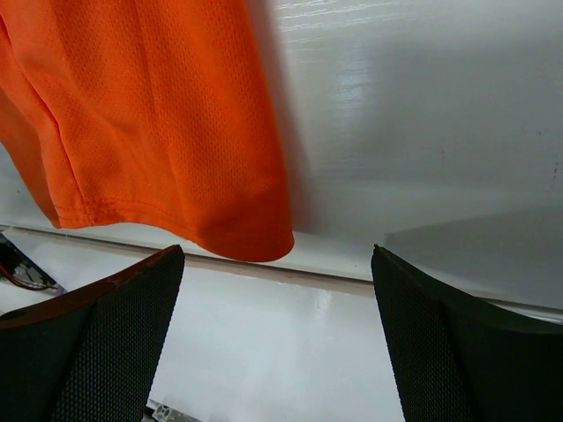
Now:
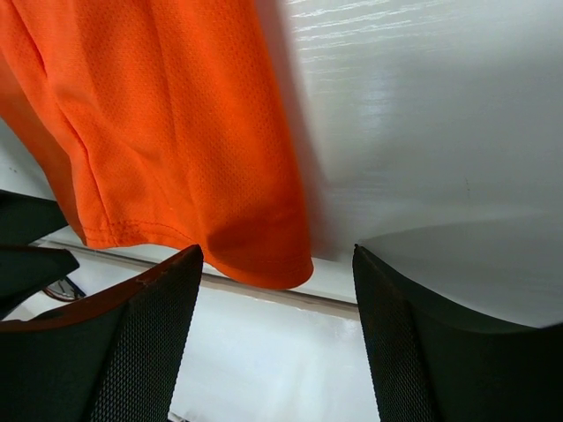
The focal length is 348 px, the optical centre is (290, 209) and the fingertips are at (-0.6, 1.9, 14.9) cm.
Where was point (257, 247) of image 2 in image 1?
[238, 221]
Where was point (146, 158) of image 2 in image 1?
[123, 131]
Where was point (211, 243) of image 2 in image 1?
[192, 218]
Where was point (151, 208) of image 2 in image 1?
[128, 185]
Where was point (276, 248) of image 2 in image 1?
[258, 221]
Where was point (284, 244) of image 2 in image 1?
[265, 216]
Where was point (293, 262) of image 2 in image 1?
[274, 235]
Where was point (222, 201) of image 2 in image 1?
[204, 174]
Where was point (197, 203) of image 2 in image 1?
[177, 177]
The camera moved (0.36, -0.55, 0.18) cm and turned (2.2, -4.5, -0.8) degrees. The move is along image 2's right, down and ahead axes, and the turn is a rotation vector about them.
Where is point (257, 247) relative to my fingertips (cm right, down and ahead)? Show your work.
Same point in image 1: (238, 221)
Lens distortion: small
Without the rotation = (238, 221) rotated by (-2.2, 4.5, 0.8) degrees = (265, 234)
Shift in y = 234 − 247 = -13 px
Pixels from centre = 234 − 209 = 25 px
Depth = (focal length × move down − pixels from centre × move ahead) ÷ shift = (348 × (-0.55) − 25 × 0.18) ÷ (-13) = (-191.4 − 4.5) ÷ (-13) = -195.9 ÷ (-13) = 15.1 cm
Right of the camera = (x − centre x) × depth ÷ focal length = (257 − 290) × 15.1 ÷ 348 = -1.4 cm
Down from the camera = (y − centre y) × depth ÷ focal length = (247 − 209) × 15.1 ÷ 348 = 1.6 cm
From the fingertips = (right, down, depth) − fingertips = (-1.4, 1.6, 15.1) − (-0.6, 1.9, 14.9) = (-0.8, -0.3, 0.2) cm
Would closing now pinch that exact spot? yes
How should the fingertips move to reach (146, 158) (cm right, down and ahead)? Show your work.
Same point in image 1: (123, 131)
Lens distortion: small
Without the rotation = (123, 131) rotated by (-2.2, 4.5, 0.8) degrees = (158, 145)
Shift in y = 145 − 158 = -13 px
Pixels from centre = 145 − 209 = -64 px
Depth = (focal length × move down − pixels from centre × move ahead) ÷ shift = (348 × (-0.55) − (-64) × 0.18) ÷ (-13) = (-191.4 − (-11.52)) ÷ (-13) = -179.88 ÷ (-13) = 13.8 cm
Right of the camera = (x − centre x) × depth ÷ focal length = (146 − 290) × 13.8 ÷ 348 = -5.7 cm
Down from the camera = (y − centre y) × depth ÷ focal length = (158 − 209) × 13.8 ÷ 348 = -2.0 cm
From the fingertips = (right, down, depth) − fingertips = (-5.7, -2.0, 13.8) − (-0.6, 1.9, 14.9) = (-5.1, -3.9, -1.1) cm
Would closing now pinch that exact spot? no
